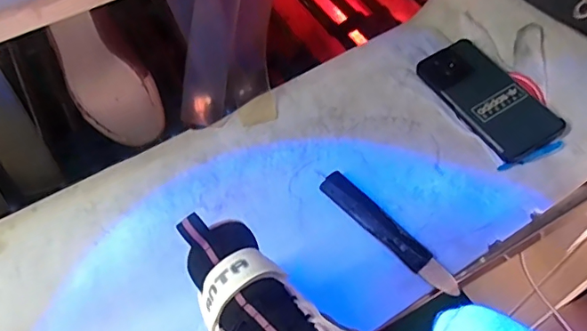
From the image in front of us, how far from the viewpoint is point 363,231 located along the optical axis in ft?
1.647

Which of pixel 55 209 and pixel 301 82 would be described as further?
pixel 301 82

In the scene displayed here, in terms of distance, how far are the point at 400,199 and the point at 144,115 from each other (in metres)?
0.328

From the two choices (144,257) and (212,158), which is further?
(212,158)

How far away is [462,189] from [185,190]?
0.295 meters

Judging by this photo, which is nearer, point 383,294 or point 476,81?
point 383,294

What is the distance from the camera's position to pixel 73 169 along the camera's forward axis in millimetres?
621

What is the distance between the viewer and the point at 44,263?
0.506 metres

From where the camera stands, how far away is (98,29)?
25.19 inches

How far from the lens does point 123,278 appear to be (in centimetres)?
49.1

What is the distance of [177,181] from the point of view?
0.548 m

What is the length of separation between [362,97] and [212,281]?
0.342 metres

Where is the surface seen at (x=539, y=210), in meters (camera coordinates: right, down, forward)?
(0.250, 0.046, 0.509)

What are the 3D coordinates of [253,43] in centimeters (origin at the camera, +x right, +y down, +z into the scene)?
(-4.5, -13.7, 56.4)

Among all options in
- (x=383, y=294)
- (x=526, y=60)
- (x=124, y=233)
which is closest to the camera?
(x=383, y=294)

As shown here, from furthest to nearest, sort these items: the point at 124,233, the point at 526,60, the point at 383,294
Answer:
the point at 526,60 > the point at 124,233 > the point at 383,294

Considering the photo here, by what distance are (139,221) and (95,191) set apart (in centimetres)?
6.5

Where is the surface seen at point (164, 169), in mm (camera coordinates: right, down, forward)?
(-144, 4, 564)

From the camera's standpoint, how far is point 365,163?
553 millimetres

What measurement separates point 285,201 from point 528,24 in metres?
0.350

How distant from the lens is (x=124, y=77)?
624 mm

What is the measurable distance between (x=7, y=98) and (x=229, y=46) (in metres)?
0.218

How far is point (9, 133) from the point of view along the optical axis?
1.605ft
